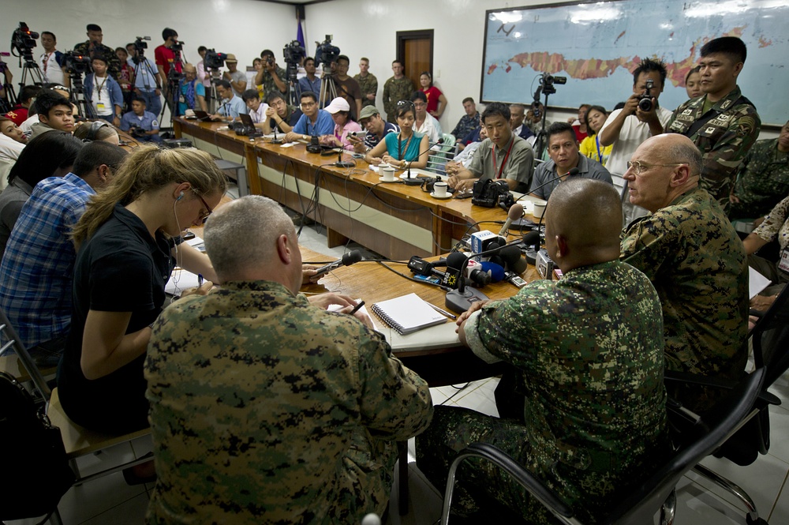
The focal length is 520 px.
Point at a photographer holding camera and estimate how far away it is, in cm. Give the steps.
Pixel: (634, 126)
Opposite edges: (625, 224), (652, 60)
Size in pixels = √((652 - 625)² + (224 - 60)²) = 166 px
Real size ≈ 78.6 cm
Depth = focal length × real size / size in pixels = 520 × 78.6 / 166 = 246.2 cm
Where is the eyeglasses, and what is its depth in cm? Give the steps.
Pixel: (646, 166)
Opposite edges: (627, 166), (687, 164)
Size in pixels = √((687 - 627)² + (166 - 164)²) = 60 px
Real size ≈ 15.2 cm
Depth = focal length × real size / size in pixels = 520 × 15.2 / 60 = 131.7 cm
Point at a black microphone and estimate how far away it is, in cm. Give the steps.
Pixel: (464, 291)
Opposite edges: (454, 311), (497, 246)
Size in pixels = √((497 - 454)² + (311 - 246)²) = 78 px
Real size ≈ 19.0 cm
Depth = focal length × real size / size in pixels = 520 × 19.0 / 78 = 126.7 cm
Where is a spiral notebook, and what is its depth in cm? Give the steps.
Pixel: (407, 313)
Opposite edges: (372, 309), (446, 319)
Size in pixels = √((446 - 372)² + (319 - 309)²) = 75 px
Real size ≈ 17.3 cm
Depth = focal length × real size / size in pixels = 520 × 17.3 / 75 = 119.9 cm
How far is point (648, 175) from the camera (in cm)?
129.0
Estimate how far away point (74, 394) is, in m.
1.067
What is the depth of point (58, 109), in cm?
236.0
